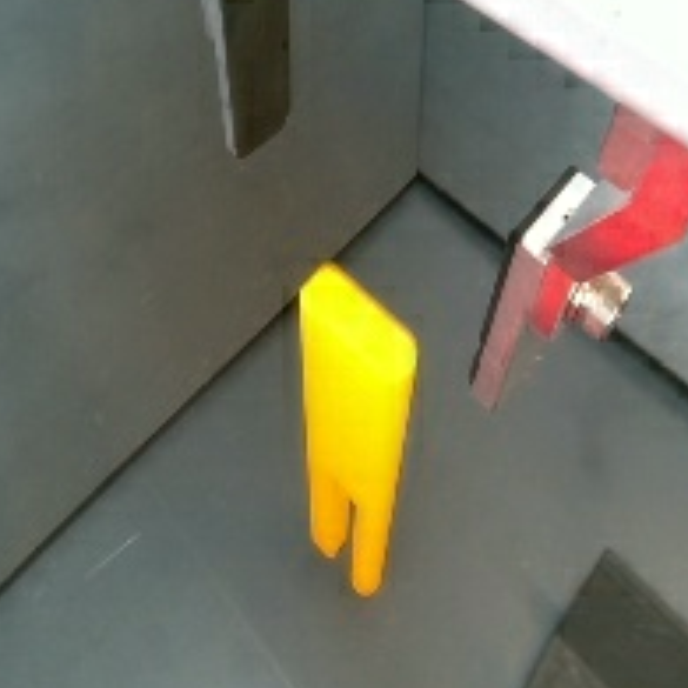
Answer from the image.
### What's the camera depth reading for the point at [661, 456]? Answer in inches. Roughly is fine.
Approximately 13 inches.

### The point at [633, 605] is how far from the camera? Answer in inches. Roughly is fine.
10 inches, roughly.

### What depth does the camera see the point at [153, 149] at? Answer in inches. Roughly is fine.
Its depth is about 12 inches.

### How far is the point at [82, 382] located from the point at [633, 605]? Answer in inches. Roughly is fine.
They're about 11 inches apart.

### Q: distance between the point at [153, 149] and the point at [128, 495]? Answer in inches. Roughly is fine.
Estimated: 6 inches.

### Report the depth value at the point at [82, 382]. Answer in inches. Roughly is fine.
Maybe 11 inches.

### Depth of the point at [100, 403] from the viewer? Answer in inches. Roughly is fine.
Roughly 12 inches.

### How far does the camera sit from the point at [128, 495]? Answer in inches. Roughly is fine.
About 12 inches.

